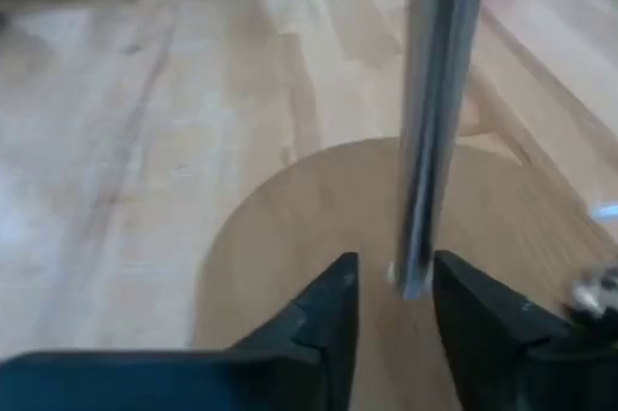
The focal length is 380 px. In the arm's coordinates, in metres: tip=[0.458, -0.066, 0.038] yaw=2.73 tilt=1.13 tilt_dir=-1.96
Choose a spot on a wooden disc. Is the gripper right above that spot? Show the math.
Wooden disc: at (518, 227)
Where the gripper would land: (398, 343)
Error right in the image ≈ 0.059 m
Error up in the image ≈ 0.053 m
Image right, in the arm's axes = (cos(yaw), sin(yaw)) = (cos(2.73), sin(2.73)) = (-0.916, 0.400)
Image up, in the arm's axes = (-sin(yaw), cos(yaw)) = (-0.400, -0.916)
Move = error right × image right + error up × image up = 0.059 × (-0.916, 0.400) + 0.053 × (-0.400, -0.916) = (-0.075, -0.025) m
Goal = tip + move = (0.458, -0.066) + (-0.075, -0.025) = (0.383, -0.091) m
Length of the move = √((-0.075)² + (-0.025)²) = 0.079 m
Lined up (within 0.02 m)? 0.079 ≥ 0.02, so no
